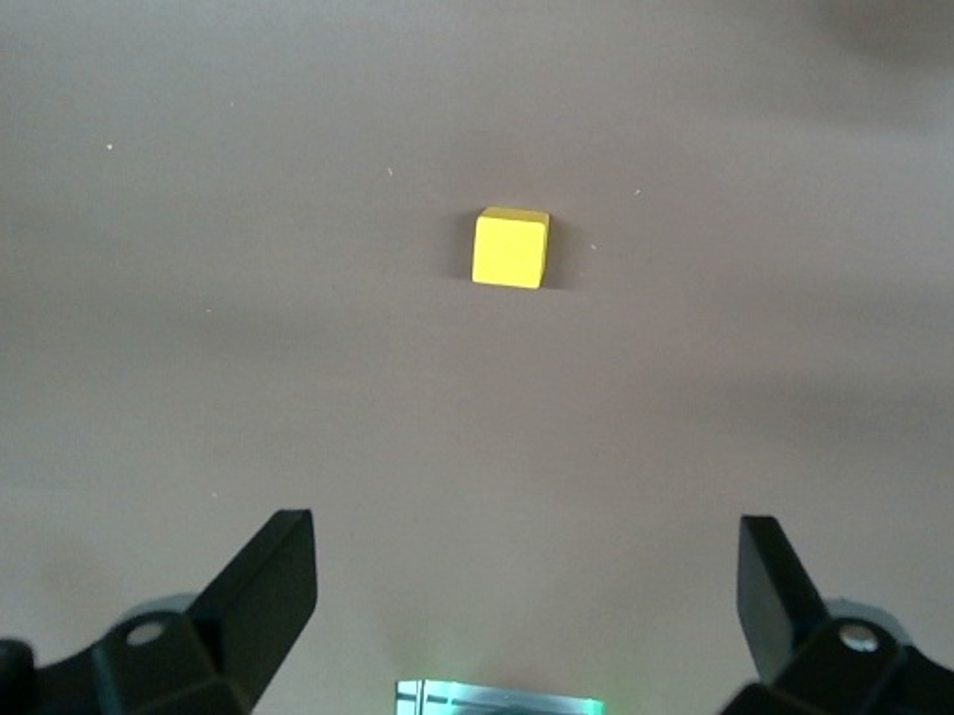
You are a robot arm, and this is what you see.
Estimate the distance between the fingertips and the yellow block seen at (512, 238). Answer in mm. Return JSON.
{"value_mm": 369}
